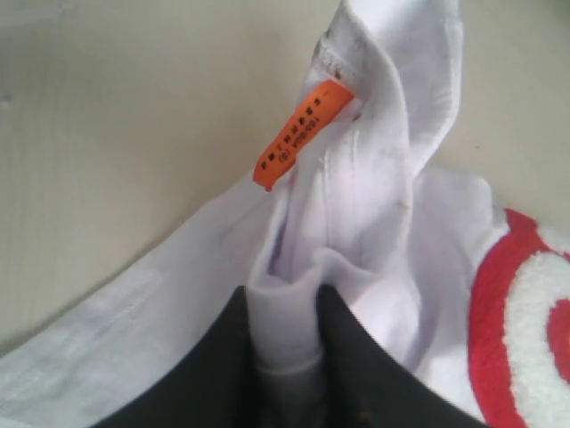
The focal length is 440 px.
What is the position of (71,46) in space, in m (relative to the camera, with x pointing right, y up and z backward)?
(-0.149, 0.105, -0.311)

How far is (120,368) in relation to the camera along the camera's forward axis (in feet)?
0.644

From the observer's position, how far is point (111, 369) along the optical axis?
0.643ft

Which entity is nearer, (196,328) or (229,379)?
(229,379)

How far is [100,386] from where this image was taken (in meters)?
0.192

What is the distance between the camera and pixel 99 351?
0.656 ft

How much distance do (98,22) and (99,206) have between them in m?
0.165

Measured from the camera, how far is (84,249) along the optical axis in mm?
226

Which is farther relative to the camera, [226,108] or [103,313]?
[226,108]

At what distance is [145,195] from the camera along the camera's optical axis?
0.808 feet

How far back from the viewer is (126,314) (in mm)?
210

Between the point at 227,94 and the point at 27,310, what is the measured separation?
0.563 ft

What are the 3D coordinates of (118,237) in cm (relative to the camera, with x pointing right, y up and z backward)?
(-8.6, -2.1, -23.1)

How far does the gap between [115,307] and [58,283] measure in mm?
31

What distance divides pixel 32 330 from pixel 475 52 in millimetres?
344

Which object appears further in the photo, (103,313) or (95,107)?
(95,107)

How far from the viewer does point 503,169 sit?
0.899ft
